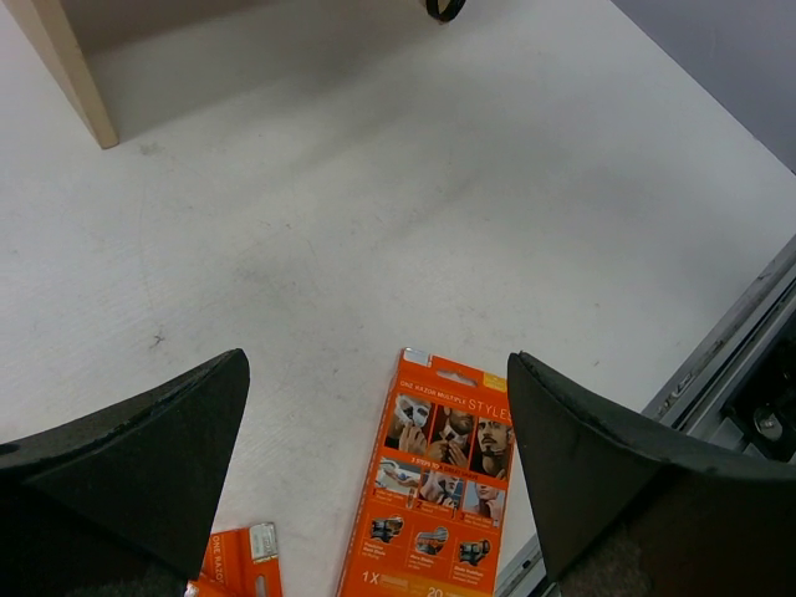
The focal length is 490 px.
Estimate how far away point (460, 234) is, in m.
0.452
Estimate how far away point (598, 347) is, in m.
0.441
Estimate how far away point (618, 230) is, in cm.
49.9
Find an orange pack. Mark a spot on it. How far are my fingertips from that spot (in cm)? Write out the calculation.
Where the fingertips would meet: pixel (378, 360), depth ≈ 14.9 cm
Orange pack: pixel (427, 534), depth ≈ 32.5 cm
Ahead = object depth - fingertip depth = 32.5 - 14.9 = 17.6 cm
Right of the fingertips ≈ 2.6 cm
Down from the fingertips ≈ 13.7 cm
Distance = sqrt(ahead^2 + right^2 + down^2) = sqrt(17.6^2 + 2.6^2 + 13.7^2) = 22.5 cm
